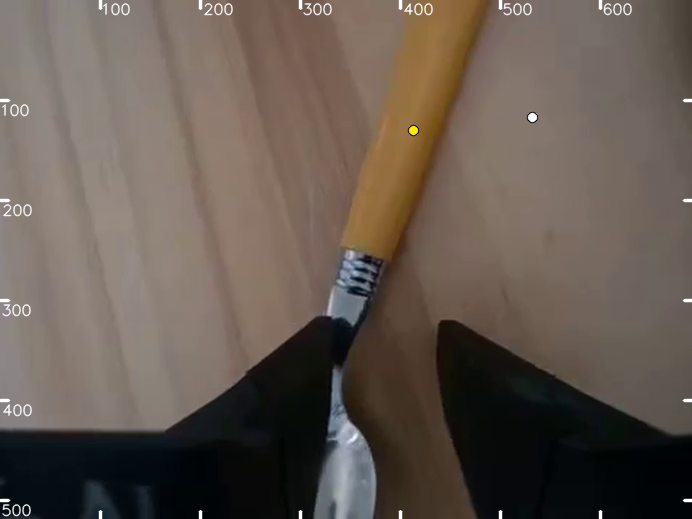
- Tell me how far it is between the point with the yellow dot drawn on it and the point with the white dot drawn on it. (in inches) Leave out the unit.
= 1.1
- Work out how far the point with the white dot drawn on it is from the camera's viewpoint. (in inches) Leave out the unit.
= 4.4
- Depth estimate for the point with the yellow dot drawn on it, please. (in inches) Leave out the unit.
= 4.3
